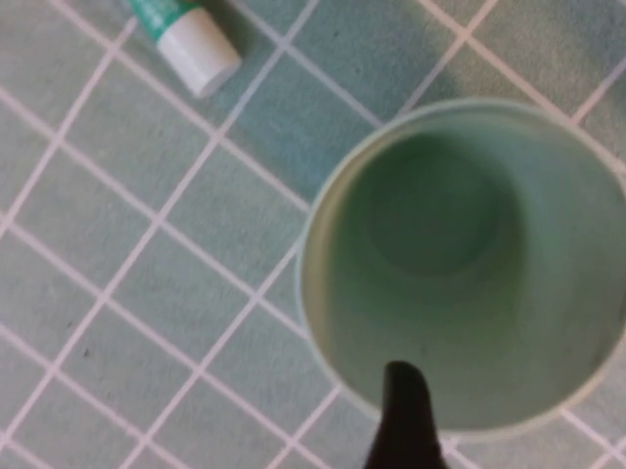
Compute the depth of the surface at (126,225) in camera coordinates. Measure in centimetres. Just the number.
23.3

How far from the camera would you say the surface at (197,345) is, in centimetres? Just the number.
24.1

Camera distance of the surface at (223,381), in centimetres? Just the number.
24.4

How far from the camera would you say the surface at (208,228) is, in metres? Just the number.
0.230

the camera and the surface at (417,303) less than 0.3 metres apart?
yes

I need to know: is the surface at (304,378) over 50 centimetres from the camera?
no

